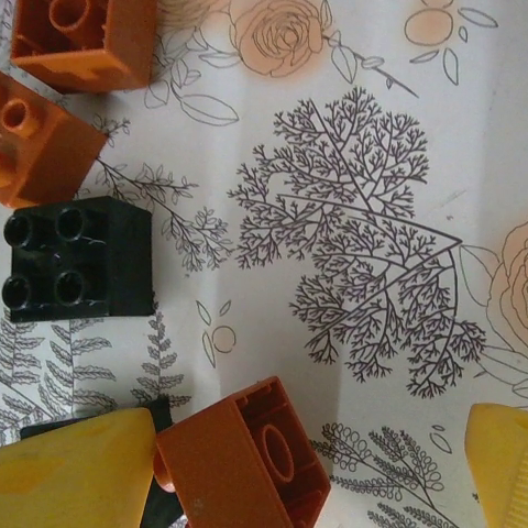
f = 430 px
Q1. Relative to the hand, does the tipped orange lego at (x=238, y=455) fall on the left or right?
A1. left

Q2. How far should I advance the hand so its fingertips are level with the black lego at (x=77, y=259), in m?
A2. 0.031 m

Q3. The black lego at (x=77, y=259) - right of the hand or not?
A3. nope

